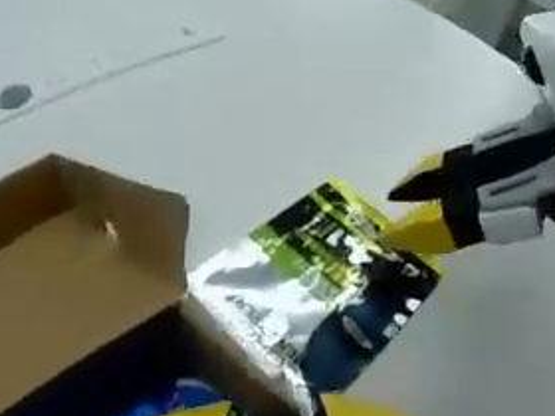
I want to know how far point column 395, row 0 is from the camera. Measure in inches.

26.6

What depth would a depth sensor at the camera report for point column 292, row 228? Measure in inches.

11.9

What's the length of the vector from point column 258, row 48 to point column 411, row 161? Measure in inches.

8.6

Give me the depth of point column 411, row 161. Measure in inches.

14.9

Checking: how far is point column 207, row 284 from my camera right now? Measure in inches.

10.3

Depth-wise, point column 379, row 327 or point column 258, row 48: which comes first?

point column 379, row 327

